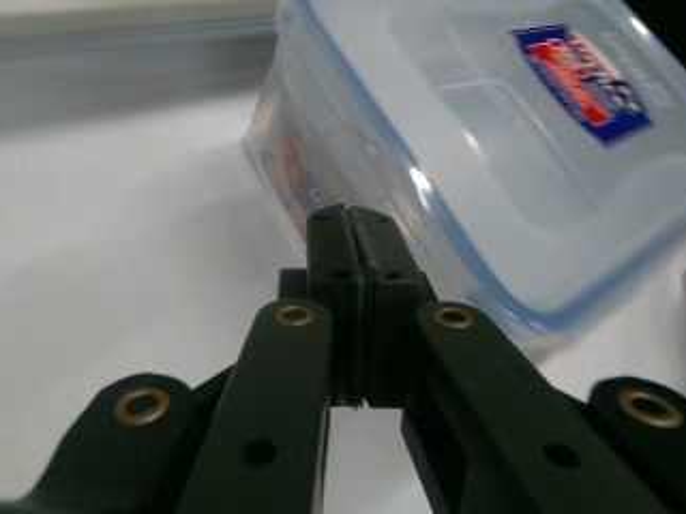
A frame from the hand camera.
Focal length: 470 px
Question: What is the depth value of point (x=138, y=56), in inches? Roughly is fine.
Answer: Estimated at 7 inches.

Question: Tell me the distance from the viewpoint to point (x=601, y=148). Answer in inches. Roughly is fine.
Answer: Maybe 6 inches.

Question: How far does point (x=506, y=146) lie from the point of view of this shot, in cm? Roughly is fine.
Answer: It's 13 centimeters away.

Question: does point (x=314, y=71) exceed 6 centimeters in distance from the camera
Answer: Yes.

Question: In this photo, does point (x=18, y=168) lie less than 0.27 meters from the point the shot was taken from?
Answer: Yes.

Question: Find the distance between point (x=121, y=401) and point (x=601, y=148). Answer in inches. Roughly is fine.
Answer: My estimate is 6 inches.

